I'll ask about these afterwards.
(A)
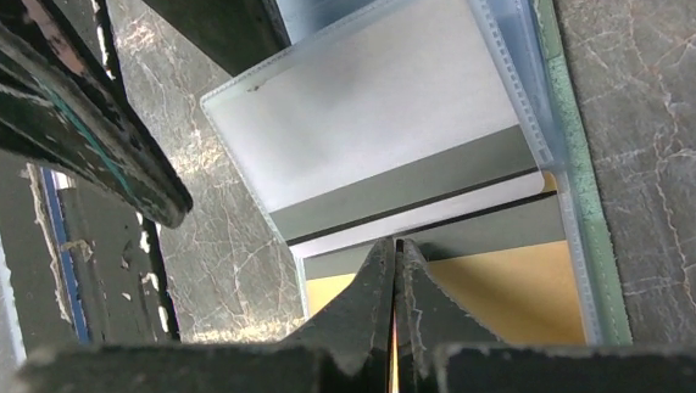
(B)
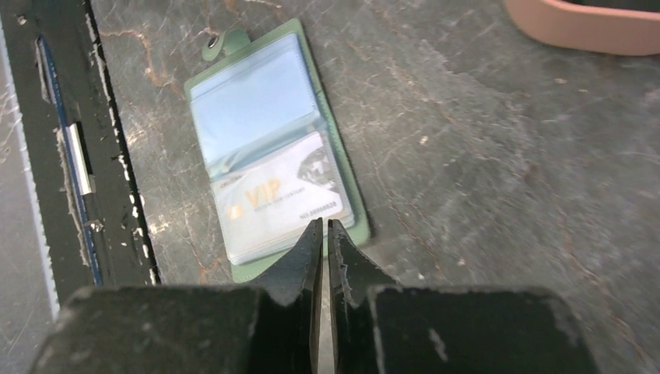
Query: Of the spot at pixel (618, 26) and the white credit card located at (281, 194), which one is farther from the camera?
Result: The white credit card located at (281, 194)
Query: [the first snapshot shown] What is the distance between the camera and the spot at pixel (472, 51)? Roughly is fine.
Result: 121 millimeters
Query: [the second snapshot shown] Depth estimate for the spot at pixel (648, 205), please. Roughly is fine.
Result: 159 millimeters
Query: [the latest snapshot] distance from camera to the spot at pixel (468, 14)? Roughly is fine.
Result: 192 millimeters
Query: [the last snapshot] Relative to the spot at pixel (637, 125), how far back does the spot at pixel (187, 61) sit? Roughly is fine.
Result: 104 millimeters
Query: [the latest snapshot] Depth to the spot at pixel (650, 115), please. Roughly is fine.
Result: 161 millimeters
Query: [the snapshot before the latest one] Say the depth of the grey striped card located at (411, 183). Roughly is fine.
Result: 143 millimeters
